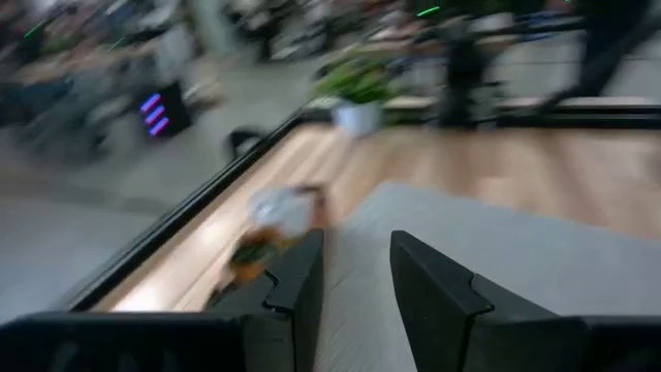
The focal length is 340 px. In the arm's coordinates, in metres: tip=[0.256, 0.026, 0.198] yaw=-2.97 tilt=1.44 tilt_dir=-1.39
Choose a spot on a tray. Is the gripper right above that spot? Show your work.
Tray: at (275, 223)
Going straight down, the gripper lands: below the picture
Error right in the picture: about -0.082 m
Error up in the picture: about 0.215 m
Picture right, in the arm's axes = (cos(yaw), sin(yaw)) = (cos(-2.97), sin(-2.97)) = (-0.985, -0.171)
Picture up, in the arm's axes = (-sin(yaw), cos(yaw)) = (0.171, -0.985)
Move = error right * picture right + error up * picture up = -0.082 * (-0.985, -0.171) + 0.215 * (0.171, -0.985) = (0.118, -0.198) m
New position = tip + move = (0.256, 0.026) + (0.118, -0.198) = (0.374, -0.172) m
Distance to move = sqrt(0.118^2 + (-0.198)^2) = 0.230 m
Lined up (within 0.02 m)? 0.230 >= 0.02, so no
